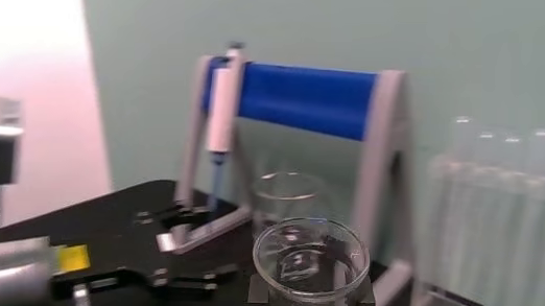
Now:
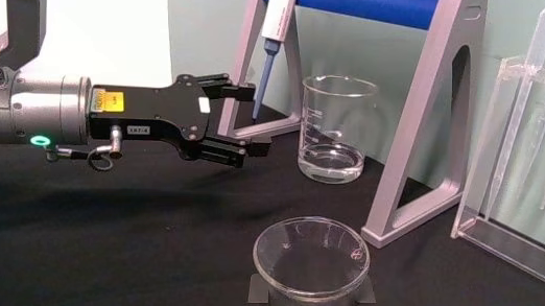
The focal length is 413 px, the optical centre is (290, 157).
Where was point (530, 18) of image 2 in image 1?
[446, 116]
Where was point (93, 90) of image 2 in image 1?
[51, 250]
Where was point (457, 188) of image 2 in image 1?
[409, 266]
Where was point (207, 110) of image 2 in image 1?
[170, 247]
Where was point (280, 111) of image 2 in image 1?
[227, 200]
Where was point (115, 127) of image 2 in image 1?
[80, 286]
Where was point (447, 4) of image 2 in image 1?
[378, 121]
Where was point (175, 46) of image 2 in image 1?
[110, 140]
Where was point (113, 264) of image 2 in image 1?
out of view
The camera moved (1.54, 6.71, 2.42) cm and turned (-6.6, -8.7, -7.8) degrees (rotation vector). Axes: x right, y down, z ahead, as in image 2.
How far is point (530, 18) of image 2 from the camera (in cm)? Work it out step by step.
Same point in image 1: (446, 116)
Lens distortion: small
Without the rotation = (446, 116) rotated by (6.6, 8.7, 7.8) degrees = (534, 91)
Shift in y = 91 - 18 = 73 px
Pixels from centre = 91 - 157 = -66 px
Depth = (focal length · move down - pixels from centre · move ahead) / shift = (413 · 6.71 - (-66) · 2.42) / 73 = (2771.23 - (-159.72)) / 73 = 2930.95 / 73 = 40.1 cm
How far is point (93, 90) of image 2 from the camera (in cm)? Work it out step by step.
Same point in image 1: (51, 250)
Lens distortion: small
Without the rotation = (51, 250) rotated by (6.6, 8.7, 7.8) degrees = (125, 170)
Shift in y = 170 - 90 = 80 px
Pixels from centre = 170 - 157 = 13 px
Depth = (focal length · move down - pixels from centre · move ahead) / shift = (413 · 6.71 - 13 · 2.42) / 80 = (2771.23 - 31.46) / 80 = 2739.77 / 80 = 34.2 cm
